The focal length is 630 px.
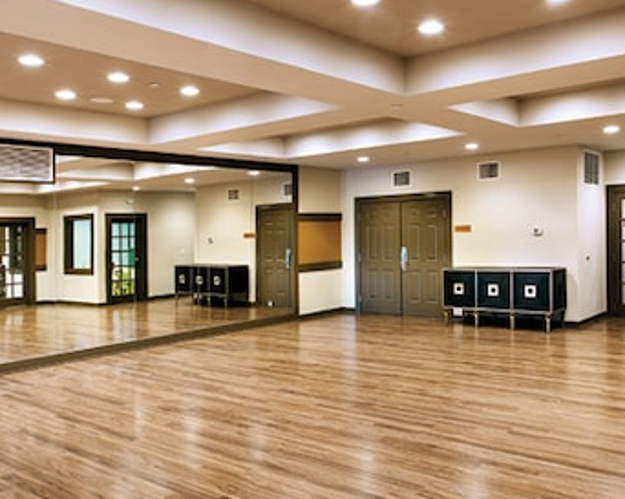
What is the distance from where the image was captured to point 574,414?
4.87 meters

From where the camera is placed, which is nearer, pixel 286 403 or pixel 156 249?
pixel 286 403

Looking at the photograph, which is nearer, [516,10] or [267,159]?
[516,10]

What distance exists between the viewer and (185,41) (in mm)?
4288

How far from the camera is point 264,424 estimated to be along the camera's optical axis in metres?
5.13

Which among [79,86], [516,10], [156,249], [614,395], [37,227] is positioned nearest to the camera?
[516,10]

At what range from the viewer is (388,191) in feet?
38.0

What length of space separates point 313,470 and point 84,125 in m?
5.71

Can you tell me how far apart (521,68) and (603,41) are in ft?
2.23

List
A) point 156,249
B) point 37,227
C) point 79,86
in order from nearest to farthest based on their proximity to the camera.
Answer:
point 79,86 → point 37,227 → point 156,249

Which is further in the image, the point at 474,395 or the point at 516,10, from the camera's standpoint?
the point at 474,395

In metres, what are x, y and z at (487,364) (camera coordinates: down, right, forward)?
(1.31, 1.99, 6.94)

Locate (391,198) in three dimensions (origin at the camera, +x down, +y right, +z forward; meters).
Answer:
(-0.94, 1.49, 11.54)

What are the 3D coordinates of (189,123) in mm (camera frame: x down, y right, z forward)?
(-1539, -1453, 8150)

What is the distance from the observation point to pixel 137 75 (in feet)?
20.7

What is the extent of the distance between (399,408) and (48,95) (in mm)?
4989

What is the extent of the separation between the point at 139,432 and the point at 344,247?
7.53m

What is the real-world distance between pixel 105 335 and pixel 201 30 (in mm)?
5836

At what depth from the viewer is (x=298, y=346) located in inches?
344

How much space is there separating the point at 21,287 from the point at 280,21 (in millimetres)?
5476

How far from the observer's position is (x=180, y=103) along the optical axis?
7659 millimetres

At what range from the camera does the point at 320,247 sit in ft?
38.6

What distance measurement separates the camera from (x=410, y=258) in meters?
11.3
